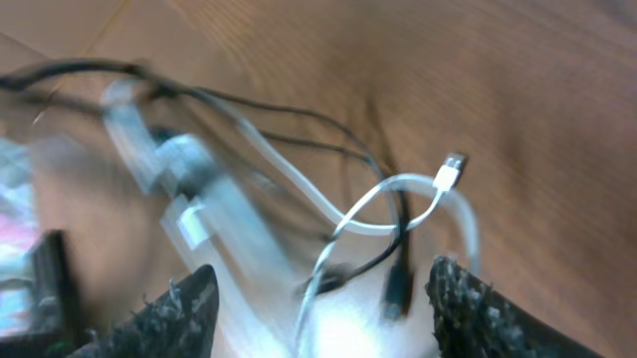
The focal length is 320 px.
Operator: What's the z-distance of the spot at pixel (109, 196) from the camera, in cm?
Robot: Somewhere near 48.5 centimeters.
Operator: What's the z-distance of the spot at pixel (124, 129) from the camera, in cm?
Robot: Somewhere near 51.9 centimeters.
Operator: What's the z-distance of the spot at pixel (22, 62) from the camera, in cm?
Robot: Somewhere near 65.1 centimeters.
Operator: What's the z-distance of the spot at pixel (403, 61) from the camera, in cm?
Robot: Somewhere near 31.3 centimeters.
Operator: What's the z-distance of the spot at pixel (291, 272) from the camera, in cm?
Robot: Somewhere near 30.3 centimeters.
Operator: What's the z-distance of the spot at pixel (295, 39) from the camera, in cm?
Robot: Somewhere near 39.4 centimeters.
